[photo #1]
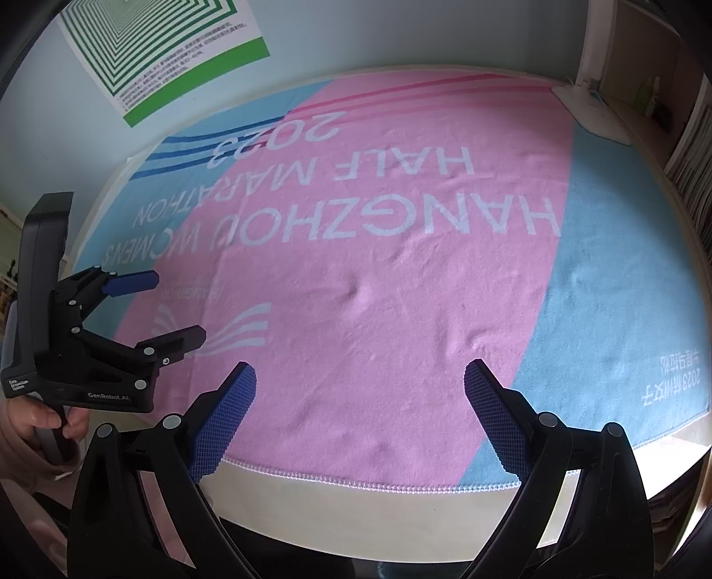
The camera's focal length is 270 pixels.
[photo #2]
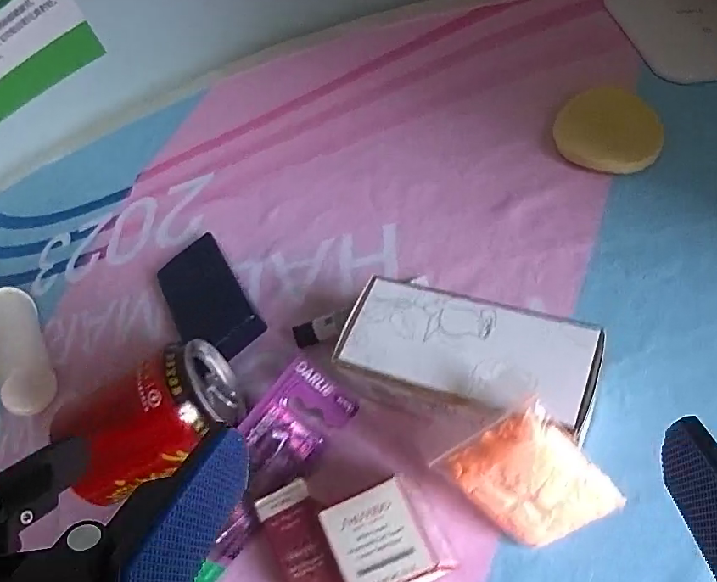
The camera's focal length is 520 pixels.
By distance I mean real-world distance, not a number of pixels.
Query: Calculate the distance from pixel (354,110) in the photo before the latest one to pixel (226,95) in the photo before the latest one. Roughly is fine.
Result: The direct distance between pixel (354,110) in the photo before the latest one and pixel (226,95) in the photo before the latest one works out to 0.37 m.
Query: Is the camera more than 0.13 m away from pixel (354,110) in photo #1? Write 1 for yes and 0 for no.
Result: 1
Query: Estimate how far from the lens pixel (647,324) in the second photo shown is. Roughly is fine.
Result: The camera is separated from pixel (647,324) in the second photo shown by 0.23 m.
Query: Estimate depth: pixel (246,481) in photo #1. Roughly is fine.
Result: Relative to the camera, pixel (246,481) in photo #1 sits at a depth of 0.17 m.
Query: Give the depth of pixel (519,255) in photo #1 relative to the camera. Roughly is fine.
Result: The distance from the camera to pixel (519,255) in photo #1 is 0.20 m.
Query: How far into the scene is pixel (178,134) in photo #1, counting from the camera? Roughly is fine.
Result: Looking through the camera, pixel (178,134) in photo #1 is about 0.46 m away.
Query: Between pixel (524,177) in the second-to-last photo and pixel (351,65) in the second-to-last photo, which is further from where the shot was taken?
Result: Out of pixel (351,65) in the second-to-last photo and pixel (524,177) in the second-to-last photo, the one further from the camera is pixel (351,65) in the second-to-last photo.
